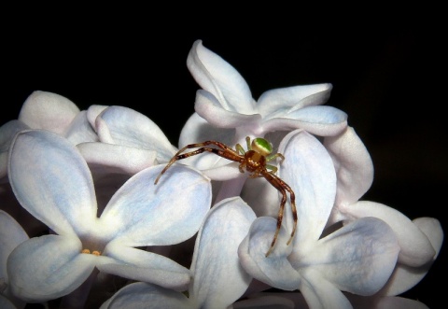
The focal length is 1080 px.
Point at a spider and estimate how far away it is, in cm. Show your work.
Pixel: (251, 166)
Edges: (189, 144), (294, 200)
Apparent size = √((294 − 189)² + (200 − 144)²) = 119 px
Real size ≈ 1.2 cm
Distance = focal length × real size / apparent size = 1080 × 1.2 / 119 = 10.9 cm
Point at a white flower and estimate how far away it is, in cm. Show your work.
Pixel: (105, 234)
Edges: (19, 201), (198, 227)
Apparent size = √((198 − 19)² + (227 − 201)²) = 181 px
Real size ≈ 1.6 cm
Distance = focal length × real size / apparent size = 1080 × 1.6 / 181 = 9.5 cm
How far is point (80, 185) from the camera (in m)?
0.098
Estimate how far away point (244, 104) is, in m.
0.112
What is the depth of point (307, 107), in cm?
10.5
